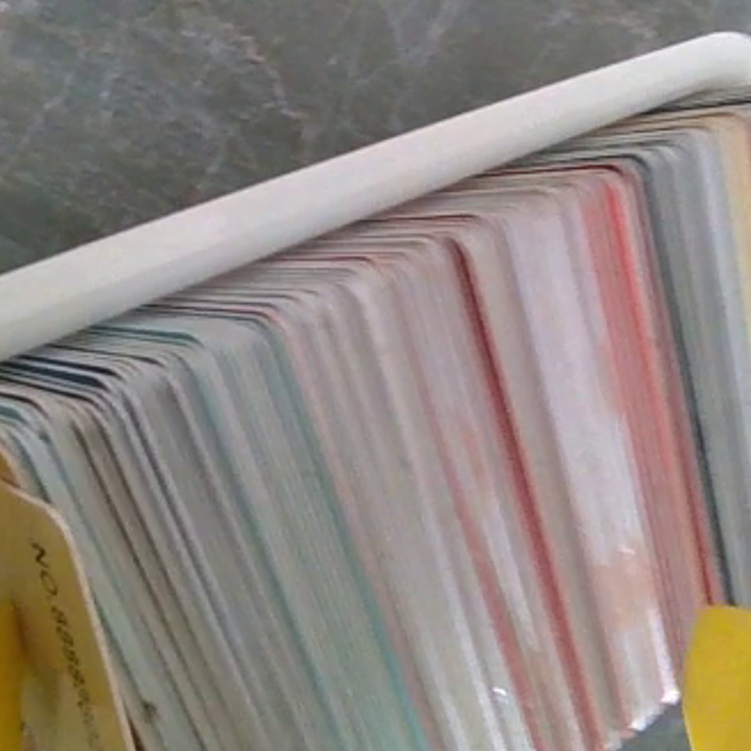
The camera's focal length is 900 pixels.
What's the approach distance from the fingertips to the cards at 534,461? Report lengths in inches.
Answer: 0.6 in
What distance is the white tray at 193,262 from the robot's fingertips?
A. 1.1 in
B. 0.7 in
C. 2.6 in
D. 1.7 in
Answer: D.
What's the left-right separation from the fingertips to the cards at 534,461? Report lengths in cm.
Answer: 1.9 cm right
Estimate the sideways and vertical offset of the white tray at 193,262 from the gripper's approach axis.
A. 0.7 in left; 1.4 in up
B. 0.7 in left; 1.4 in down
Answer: A.
